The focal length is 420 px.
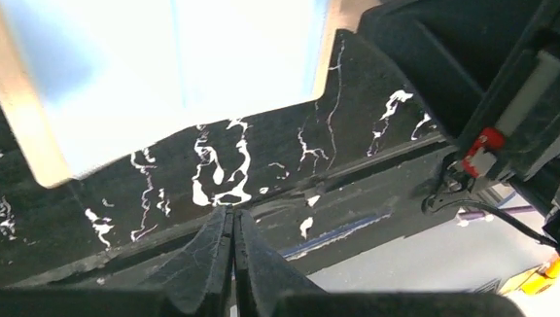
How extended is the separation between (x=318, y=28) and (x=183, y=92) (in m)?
0.07

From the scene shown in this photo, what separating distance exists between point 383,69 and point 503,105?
0.13 meters

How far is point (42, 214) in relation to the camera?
222mm

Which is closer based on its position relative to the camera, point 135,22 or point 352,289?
point 135,22

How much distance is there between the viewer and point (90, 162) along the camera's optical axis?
209mm

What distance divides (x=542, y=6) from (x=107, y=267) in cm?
27.6

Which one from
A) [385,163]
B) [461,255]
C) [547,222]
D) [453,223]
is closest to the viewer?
[385,163]

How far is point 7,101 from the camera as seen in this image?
168mm

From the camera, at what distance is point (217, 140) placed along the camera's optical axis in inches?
9.58

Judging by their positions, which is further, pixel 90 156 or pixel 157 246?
pixel 157 246

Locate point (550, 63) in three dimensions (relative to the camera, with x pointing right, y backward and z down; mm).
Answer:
(74, -122, -26)

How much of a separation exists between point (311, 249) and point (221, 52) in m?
0.23

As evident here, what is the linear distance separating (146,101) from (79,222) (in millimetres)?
95

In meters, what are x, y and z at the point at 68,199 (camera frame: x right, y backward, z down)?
(-0.118, -0.223, 0.023)

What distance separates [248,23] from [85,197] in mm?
132

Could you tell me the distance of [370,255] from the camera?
0.45 meters

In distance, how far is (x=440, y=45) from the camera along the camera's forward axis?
0.17m

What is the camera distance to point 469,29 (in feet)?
0.51

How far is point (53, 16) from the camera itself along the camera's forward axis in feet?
0.51

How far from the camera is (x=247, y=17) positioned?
19.1 centimetres

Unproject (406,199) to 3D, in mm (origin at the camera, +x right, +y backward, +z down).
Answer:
(115, -398, 38)

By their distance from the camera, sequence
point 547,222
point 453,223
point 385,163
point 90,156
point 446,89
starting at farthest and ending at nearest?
1. point 453,223
2. point 547,222
3. point 385,163
4. point 90,156
5. point 446,89

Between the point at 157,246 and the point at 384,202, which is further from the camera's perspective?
the point at 384,202
